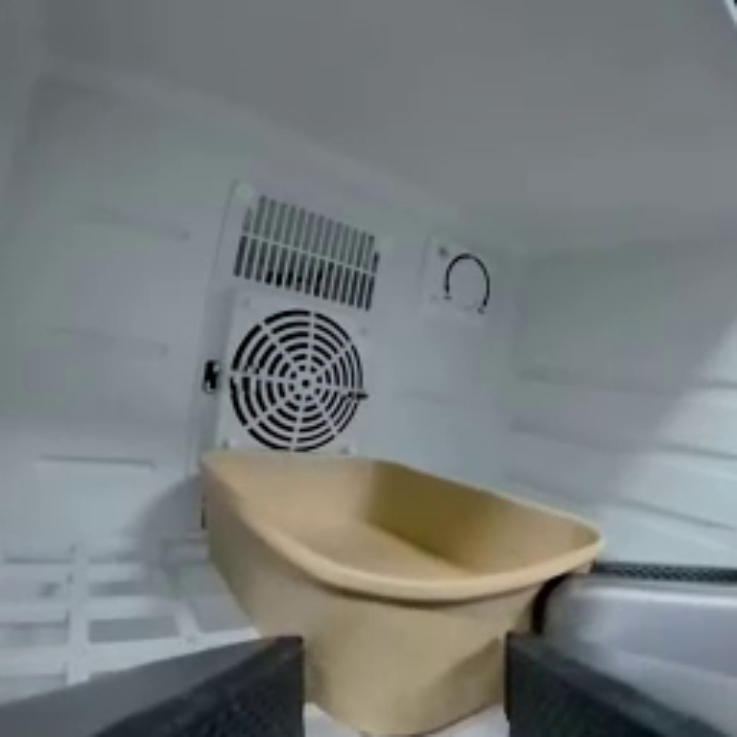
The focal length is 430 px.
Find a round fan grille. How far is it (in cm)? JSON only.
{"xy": [295, 369], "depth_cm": 23.2}
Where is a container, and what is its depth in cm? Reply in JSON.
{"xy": [378, 585], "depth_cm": 9.1}
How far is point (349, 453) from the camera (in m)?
0.268
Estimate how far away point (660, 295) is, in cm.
24.5
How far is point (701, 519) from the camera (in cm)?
21.9
